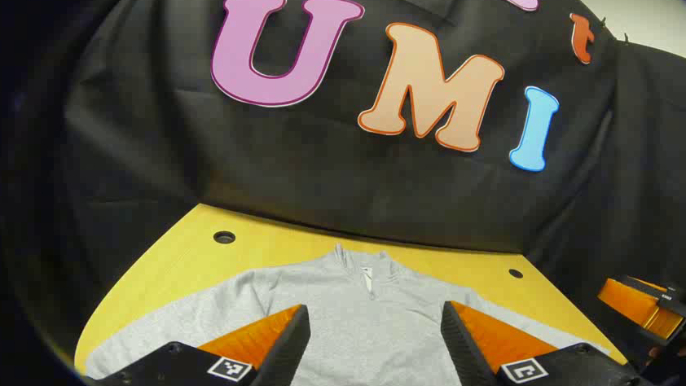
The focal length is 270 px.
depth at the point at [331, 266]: 52 cm
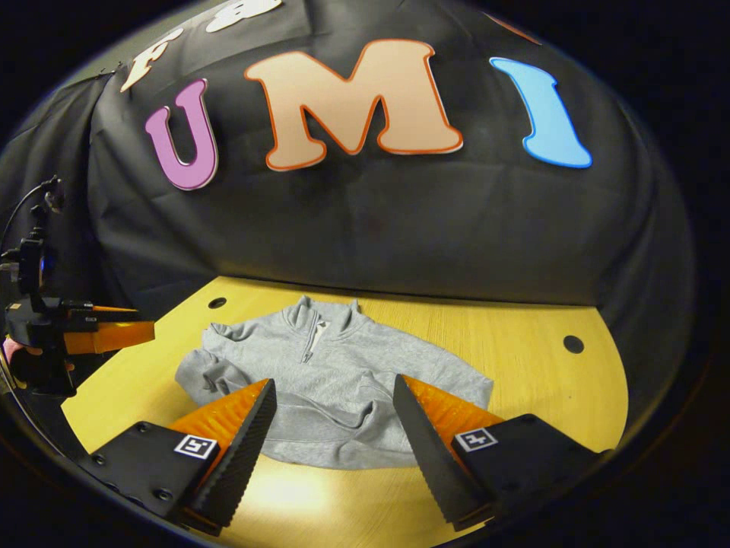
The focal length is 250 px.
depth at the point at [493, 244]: 45 cm
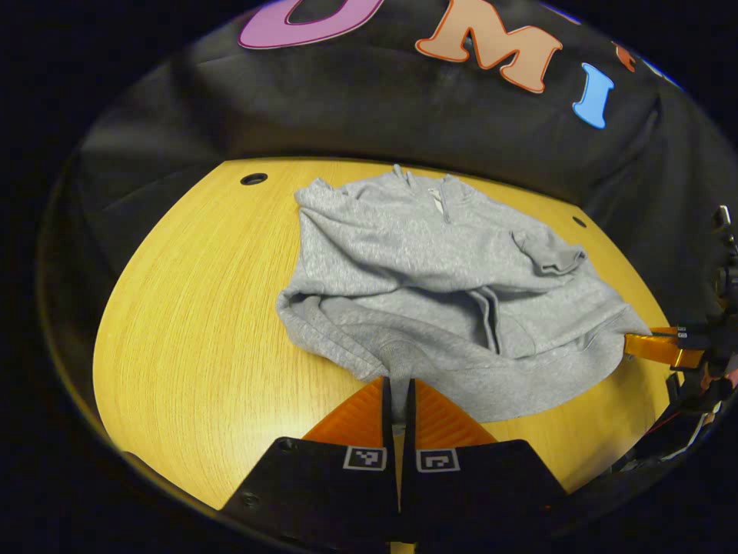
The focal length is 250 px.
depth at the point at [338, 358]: 16 cm
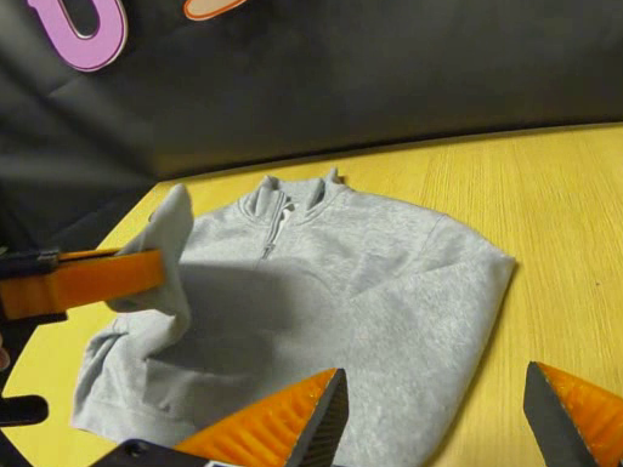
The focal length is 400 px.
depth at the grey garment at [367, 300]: 34 cm
